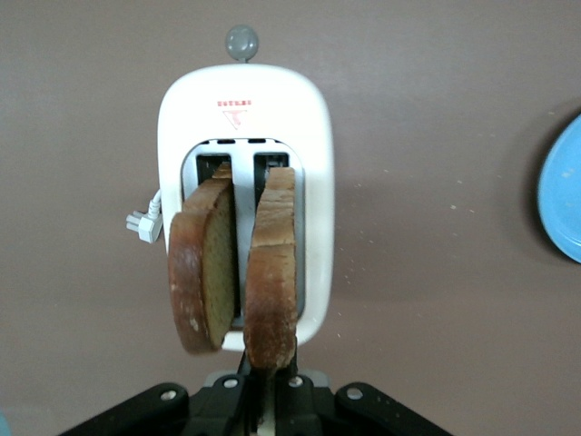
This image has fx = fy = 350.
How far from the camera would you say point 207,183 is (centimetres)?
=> ~24.5 cm.
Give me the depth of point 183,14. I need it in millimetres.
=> ~368 mm.
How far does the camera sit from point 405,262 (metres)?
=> ~0.427 m.
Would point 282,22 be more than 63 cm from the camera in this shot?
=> No.
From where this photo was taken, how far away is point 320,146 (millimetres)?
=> ~238 mm.
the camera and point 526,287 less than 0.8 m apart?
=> Yes.
